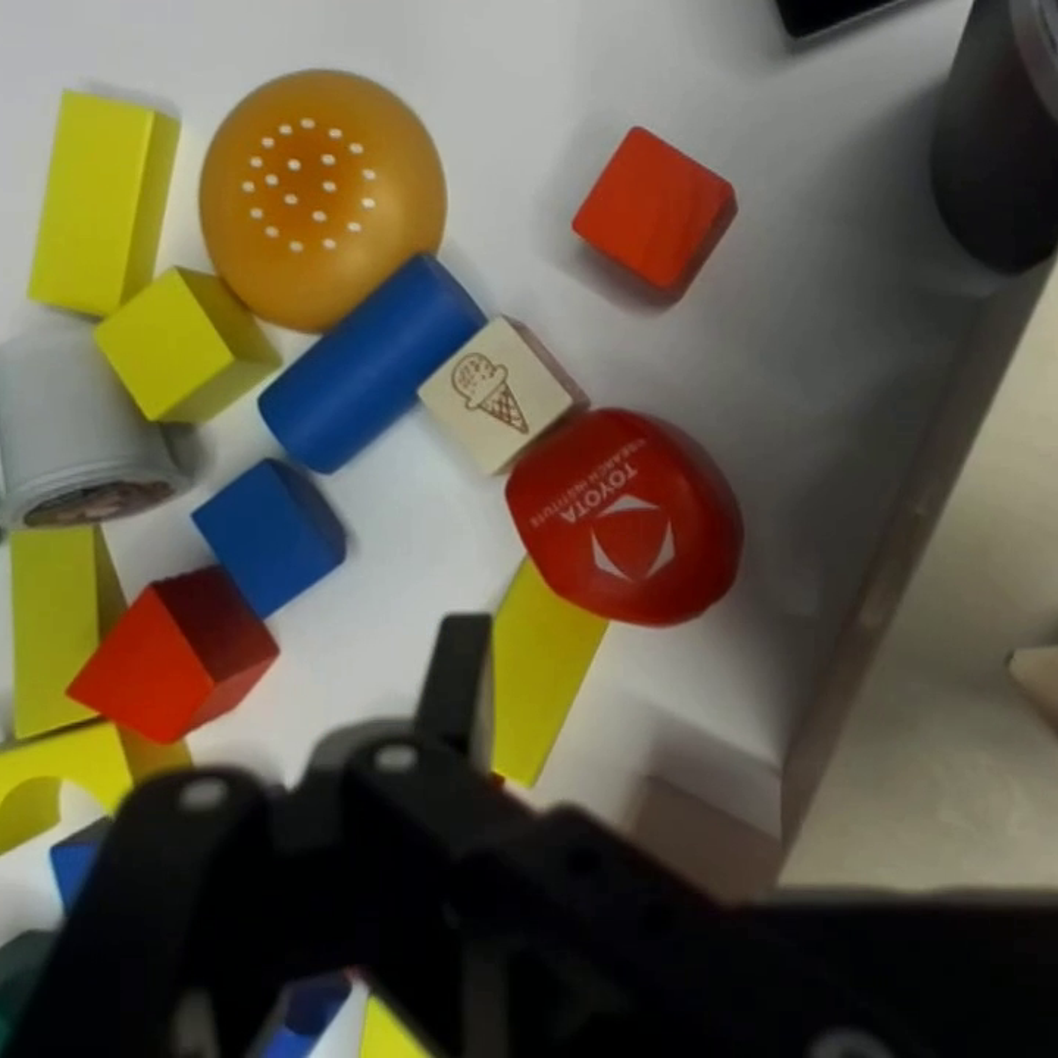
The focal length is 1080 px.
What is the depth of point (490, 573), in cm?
30.0
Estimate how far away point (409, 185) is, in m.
0.28
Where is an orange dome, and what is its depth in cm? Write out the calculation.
Location: (321, 200)
Edge pixels: (213, 268), (417, 116)
Size in the image = √((417 - 213)² + (268 - 116)²) = 254 px
Actual size ≈ 6.8 cm
Depth = focal length · actual size / size in the image = 1080 · 6.8 / 254 = 28.9 cm
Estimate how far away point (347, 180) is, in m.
0.28
